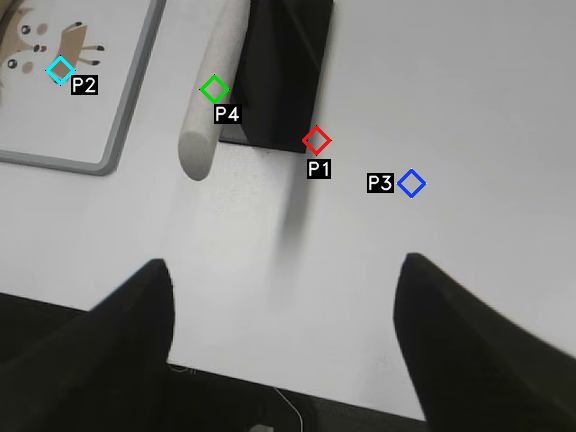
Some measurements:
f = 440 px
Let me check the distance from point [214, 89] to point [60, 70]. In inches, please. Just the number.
10.2
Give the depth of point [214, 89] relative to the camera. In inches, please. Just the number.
9.3
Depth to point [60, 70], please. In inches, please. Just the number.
16.4
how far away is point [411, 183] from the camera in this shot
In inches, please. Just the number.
14.3
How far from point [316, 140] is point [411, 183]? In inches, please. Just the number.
3.4
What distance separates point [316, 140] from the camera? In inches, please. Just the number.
15.0
